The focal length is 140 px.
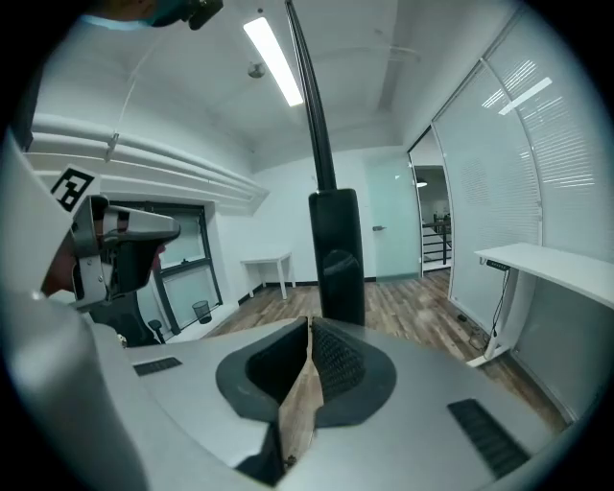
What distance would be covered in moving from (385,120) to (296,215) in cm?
269.9

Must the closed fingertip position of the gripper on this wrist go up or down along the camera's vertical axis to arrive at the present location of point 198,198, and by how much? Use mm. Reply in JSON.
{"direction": "up", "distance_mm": 741}

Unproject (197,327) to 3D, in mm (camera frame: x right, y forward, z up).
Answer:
(-1563, 1591, -1153)

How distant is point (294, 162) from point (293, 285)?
2.567 m

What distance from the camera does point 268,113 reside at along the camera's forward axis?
83.39 inches

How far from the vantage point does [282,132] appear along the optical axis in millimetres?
2700

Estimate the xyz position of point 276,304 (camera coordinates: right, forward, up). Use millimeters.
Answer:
(-533, 2335, -997)

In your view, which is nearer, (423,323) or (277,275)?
(423,323)

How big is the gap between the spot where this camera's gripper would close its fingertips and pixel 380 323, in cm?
180.1

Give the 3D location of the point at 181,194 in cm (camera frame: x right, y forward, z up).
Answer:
(-169.8, 152.9, 69.3)

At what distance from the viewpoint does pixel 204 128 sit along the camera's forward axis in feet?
5.471

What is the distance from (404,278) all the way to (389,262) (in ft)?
1.499

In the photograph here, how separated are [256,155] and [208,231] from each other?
205.5 cm

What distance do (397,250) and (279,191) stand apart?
2.579 metres

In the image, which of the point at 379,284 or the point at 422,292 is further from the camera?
the point at 379,284

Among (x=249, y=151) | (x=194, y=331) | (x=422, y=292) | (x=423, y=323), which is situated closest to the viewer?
(x=423, y=323)

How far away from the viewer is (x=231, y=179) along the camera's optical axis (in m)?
1.953

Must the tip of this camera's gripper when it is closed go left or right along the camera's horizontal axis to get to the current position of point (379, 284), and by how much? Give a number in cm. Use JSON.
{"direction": "right", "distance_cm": 134.2}

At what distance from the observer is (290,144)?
2.715 meters

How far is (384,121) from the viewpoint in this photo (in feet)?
7.187

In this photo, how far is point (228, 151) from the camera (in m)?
2.273

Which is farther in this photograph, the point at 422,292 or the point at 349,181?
the point at 349,181

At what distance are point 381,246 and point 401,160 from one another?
166.4cm

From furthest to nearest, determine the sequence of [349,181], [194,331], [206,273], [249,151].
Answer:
1. [249,151]
2. [349,181]
3. [206,273]
4. [194,331]

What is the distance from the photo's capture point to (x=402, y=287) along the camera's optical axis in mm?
2202

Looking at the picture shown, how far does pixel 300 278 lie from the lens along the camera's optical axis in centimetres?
301.9

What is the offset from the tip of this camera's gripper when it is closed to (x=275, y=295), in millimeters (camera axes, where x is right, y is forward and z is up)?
(-625, 2608, -926)
